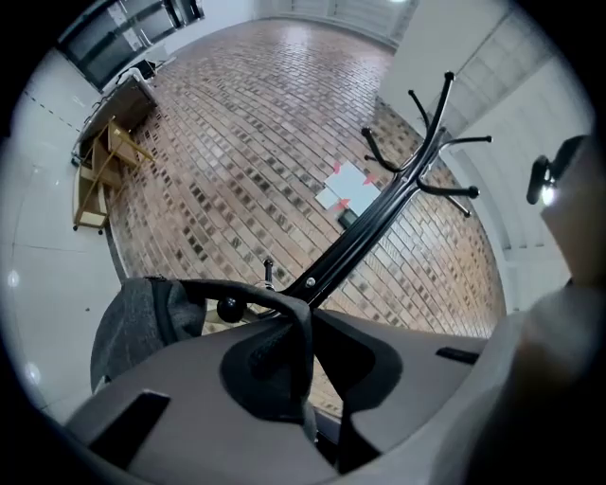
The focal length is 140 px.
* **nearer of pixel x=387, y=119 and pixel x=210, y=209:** Pixel x=210, y=209.
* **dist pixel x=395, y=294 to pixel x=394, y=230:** 34.8 centimeters.
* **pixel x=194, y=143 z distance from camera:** 69.6 centimeters.
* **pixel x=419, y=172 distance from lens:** 22.1 centimeters.
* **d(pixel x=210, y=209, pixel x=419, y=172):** 84.5 centimeters.
